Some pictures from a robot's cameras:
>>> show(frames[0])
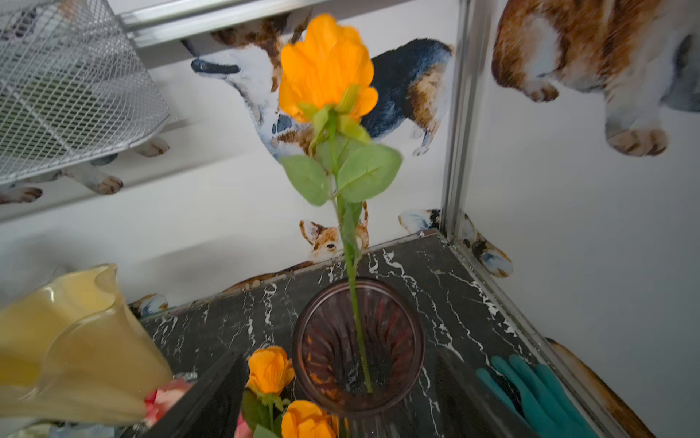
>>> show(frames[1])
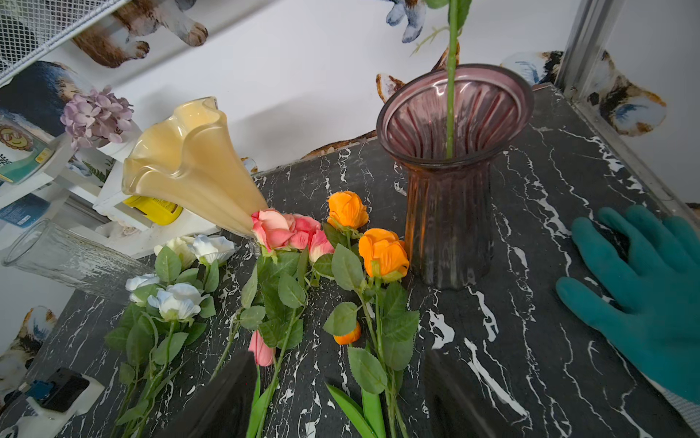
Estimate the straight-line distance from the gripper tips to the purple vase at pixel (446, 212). 6.1 inches
